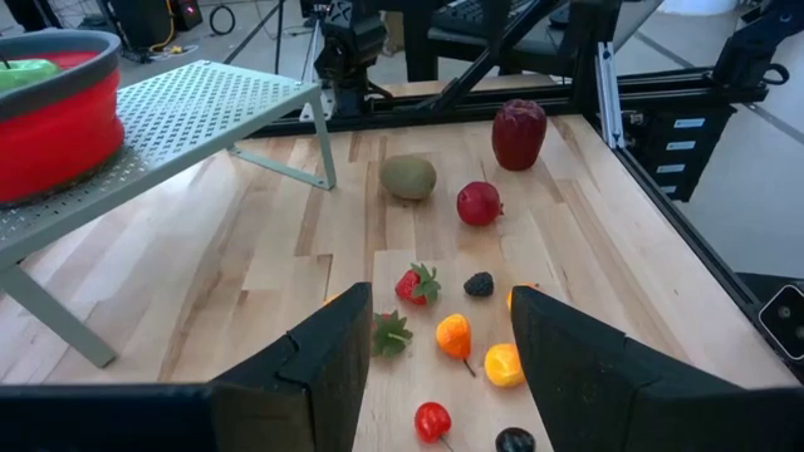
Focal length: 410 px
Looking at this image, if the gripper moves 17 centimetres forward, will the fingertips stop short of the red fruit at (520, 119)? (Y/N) Y.
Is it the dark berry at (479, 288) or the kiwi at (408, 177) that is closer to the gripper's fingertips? The dark berry.
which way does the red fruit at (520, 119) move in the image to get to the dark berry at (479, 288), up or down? Down.
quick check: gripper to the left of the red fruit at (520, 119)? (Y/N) Y.
